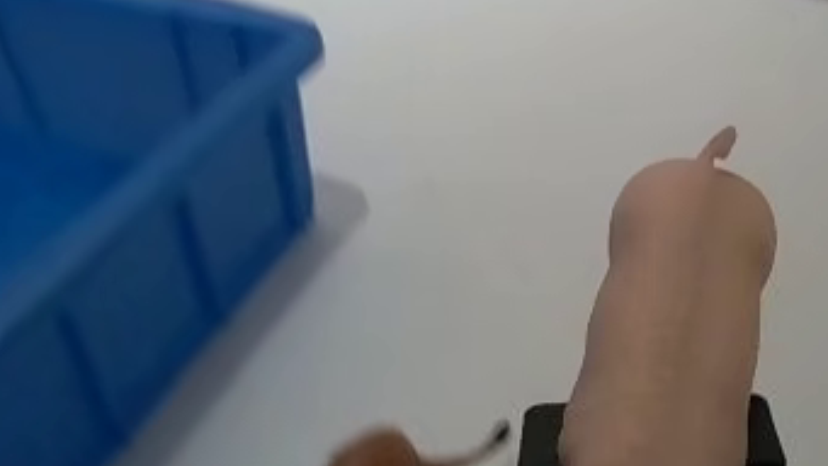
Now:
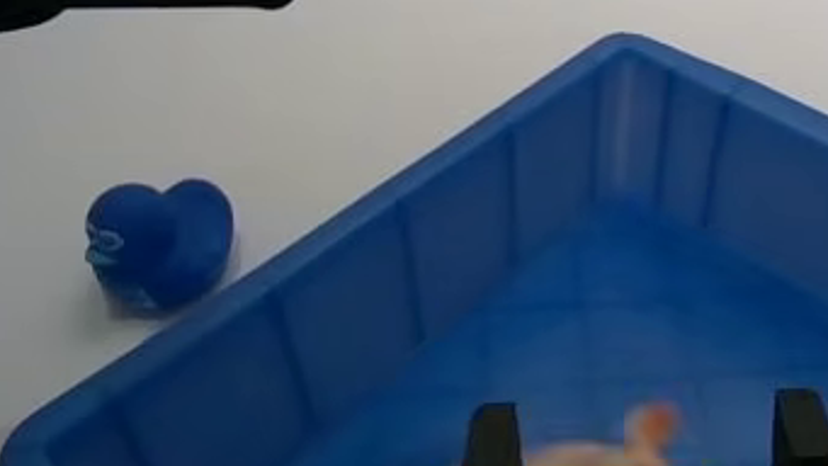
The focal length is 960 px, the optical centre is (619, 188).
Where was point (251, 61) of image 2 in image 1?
out of view
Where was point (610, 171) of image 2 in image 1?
out of view
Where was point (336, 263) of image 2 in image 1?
out of view
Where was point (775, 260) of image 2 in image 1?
[106, 138]
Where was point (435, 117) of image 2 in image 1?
out of view
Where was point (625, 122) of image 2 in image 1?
out of view
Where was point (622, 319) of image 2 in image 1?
out of view
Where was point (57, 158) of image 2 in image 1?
out of view
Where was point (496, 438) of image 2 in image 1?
on the gripper
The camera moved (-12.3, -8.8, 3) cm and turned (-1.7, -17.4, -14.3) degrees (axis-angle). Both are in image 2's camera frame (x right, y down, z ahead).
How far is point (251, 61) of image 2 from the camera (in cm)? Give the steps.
Same point in image 1: out of view, so can't triangulate
Estimated depth ≈ 44.3 cm
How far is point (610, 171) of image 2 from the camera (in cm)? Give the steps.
Same point in image 1: out of view, so can't triangulate
Estimated depth ≈ 37.5 cm
